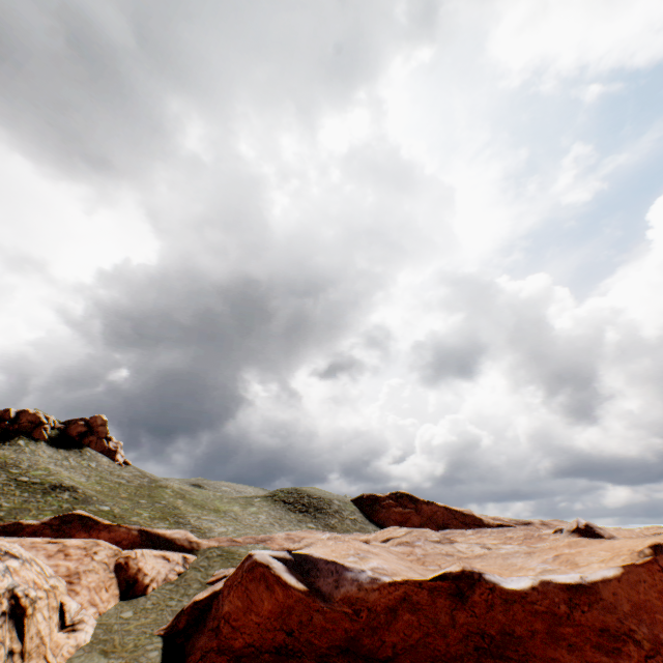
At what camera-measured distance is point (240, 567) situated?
17578mm

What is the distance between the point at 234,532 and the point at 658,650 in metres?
36.2

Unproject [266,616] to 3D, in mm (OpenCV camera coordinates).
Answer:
(-3198, 14098, 16375)

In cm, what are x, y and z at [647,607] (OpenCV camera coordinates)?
(1290, 1125, 1351)

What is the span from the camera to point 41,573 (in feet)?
56.8

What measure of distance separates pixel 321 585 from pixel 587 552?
1405 centimetres

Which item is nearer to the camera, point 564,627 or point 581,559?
point 564,627

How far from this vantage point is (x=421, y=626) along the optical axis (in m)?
15.2

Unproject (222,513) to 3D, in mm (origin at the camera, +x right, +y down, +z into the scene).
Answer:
(-15495, 25777, 47000)

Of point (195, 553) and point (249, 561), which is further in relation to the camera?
point (195, 553)

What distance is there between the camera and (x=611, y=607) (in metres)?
13.2

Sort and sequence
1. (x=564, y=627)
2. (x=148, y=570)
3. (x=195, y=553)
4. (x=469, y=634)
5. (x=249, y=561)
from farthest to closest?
(x=195, y=553), (x=148, y=570), (x=249, y=561), (x=469, y=634), (x=564, y=627)

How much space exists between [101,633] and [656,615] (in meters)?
27.3

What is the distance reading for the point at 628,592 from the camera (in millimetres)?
13609

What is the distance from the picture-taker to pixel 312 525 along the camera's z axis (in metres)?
49.1

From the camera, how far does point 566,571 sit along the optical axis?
15734mm

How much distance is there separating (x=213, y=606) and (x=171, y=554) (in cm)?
1124

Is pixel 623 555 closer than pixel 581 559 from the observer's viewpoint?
Yes

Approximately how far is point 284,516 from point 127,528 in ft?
86.9

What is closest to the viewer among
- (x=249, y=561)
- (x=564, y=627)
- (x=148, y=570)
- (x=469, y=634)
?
(x=564, y=627)

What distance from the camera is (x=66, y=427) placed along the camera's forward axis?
207 ft

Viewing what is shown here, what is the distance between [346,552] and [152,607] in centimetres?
1426

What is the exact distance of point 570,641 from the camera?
13.3 metres
